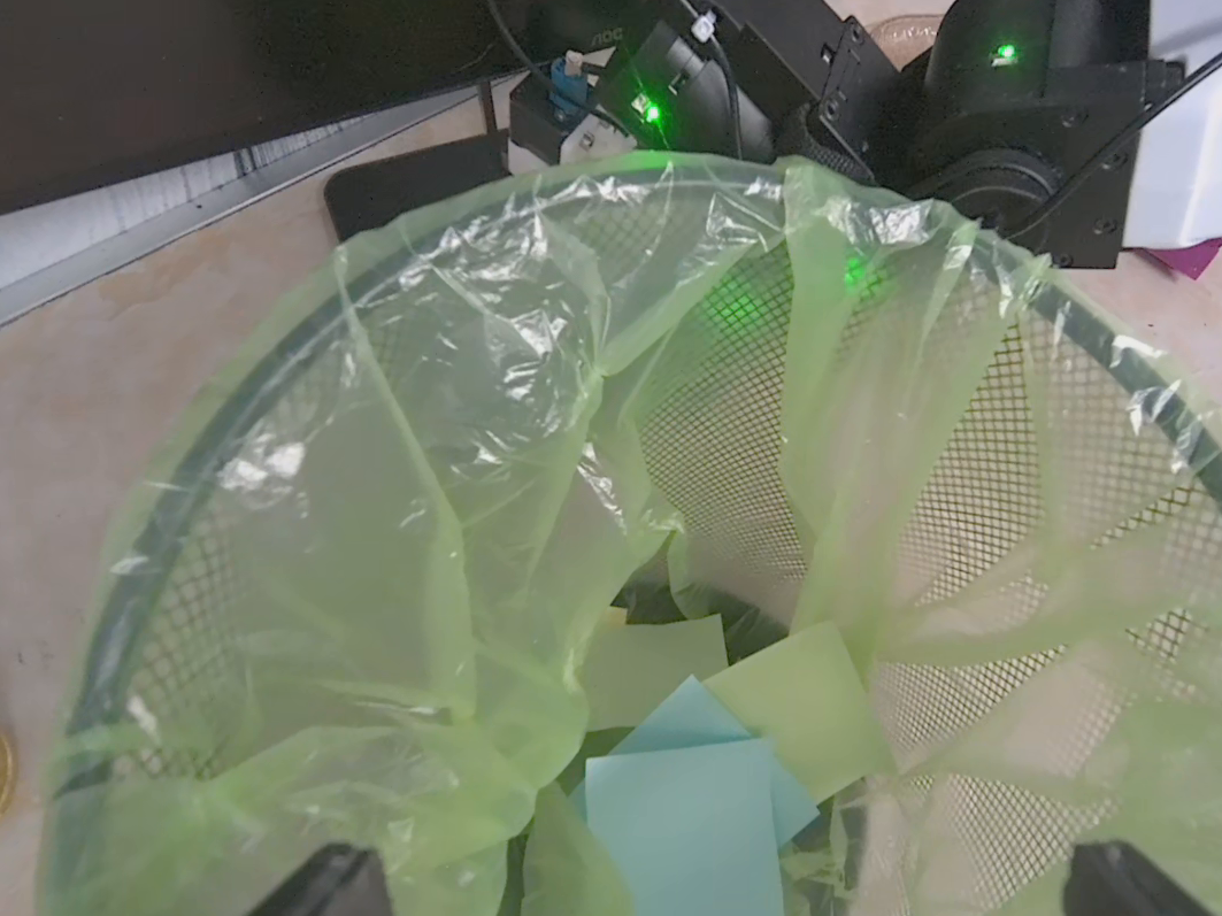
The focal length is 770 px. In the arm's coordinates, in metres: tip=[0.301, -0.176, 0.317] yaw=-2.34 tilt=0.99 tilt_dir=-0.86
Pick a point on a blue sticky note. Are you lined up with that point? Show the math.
Blue sticky note: at (679, 818)
Spot straight below the gripper: (603, 868)
Error right in the picture ~ 0.024 m
Error up in the picture ~ 0.014 m
Picture right, in the arm's axes = (cos(yaw), sin(yaw)) = (cos(-2.34), sin(-2.34)) = (-0.696, -0.718)
Picture up, in the arm's axes = (-sin(yaw), cos(yaw)) = (0.718, -0.696)
Move = error right * picture right + error up * picture up = 0.024 * (-0.696, -0.718) + 0.014 * (0.718, -0.696) = (-0.007, -0.027) m
Target = tip + move = (0.301, -0.176) + (-0.007, -0.027) = (0.294, -0.203) m
Length of the move = sqrt((-0.007)**2 + (-0.027)**2) = 0.028 m
Lined up (within 0.02 m)? 0.028 >= 0.02, so no
